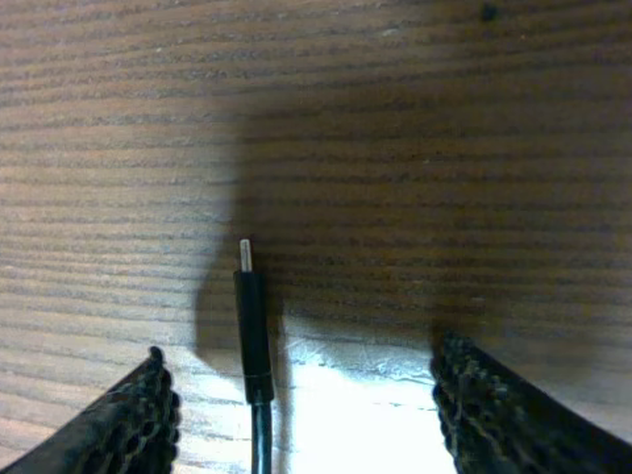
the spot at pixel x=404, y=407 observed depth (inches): 3.9
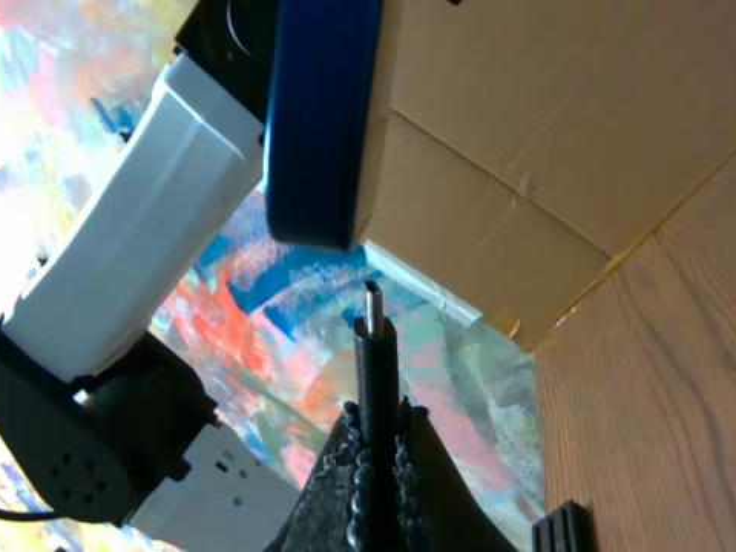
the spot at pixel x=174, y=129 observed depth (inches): 8.3
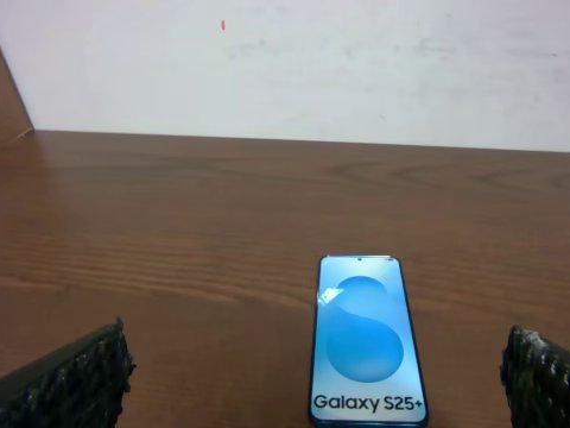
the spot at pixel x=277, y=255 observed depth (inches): 14.9
